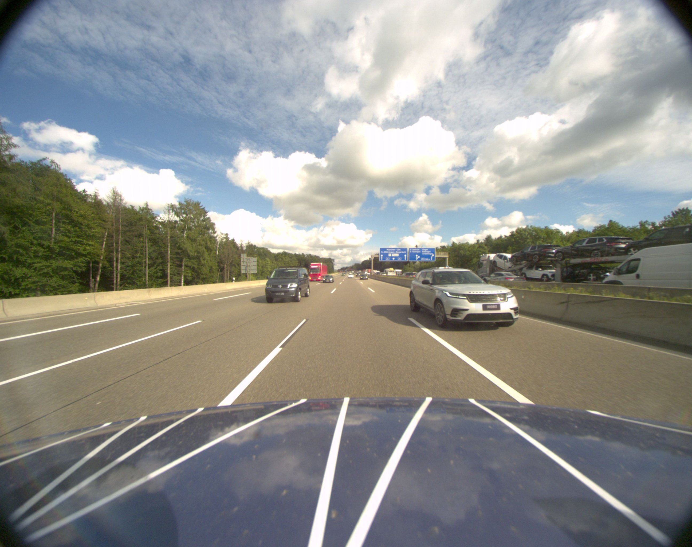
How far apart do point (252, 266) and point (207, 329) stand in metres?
33.9

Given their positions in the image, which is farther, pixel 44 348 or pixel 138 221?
pixel 138 221

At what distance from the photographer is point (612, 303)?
597 cm

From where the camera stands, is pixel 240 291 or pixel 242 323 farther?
pixel 240 291

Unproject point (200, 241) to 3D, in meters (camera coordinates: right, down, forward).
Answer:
(-33.09, -7.78, 54.86)

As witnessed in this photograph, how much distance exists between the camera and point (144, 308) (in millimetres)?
13792

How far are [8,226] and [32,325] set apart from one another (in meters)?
35.2

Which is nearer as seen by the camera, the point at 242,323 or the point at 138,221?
the point at 242,323

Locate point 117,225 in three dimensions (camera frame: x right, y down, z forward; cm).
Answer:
(-4152, -918, 4381)

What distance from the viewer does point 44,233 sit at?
30123mm

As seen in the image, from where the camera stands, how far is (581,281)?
58.5ft

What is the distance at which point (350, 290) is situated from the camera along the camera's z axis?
2344cm

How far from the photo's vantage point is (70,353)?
18.5ft

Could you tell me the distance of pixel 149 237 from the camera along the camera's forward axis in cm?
4471

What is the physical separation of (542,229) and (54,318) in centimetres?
6850

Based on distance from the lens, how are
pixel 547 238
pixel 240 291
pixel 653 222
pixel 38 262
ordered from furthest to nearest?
pixel 653 222 > pixel 547 238 > pixel 38 262 > pixel 240 291

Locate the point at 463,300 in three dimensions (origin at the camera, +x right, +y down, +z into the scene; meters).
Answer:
(3.98, 0.84, 8.34)

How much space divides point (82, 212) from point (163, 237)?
614 inches

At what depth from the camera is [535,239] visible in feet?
187

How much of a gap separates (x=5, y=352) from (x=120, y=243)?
167 ft

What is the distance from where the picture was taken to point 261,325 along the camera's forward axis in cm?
817

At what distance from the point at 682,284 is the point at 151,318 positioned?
69.6 ft

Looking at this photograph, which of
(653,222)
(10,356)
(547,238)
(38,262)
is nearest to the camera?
(10,356)
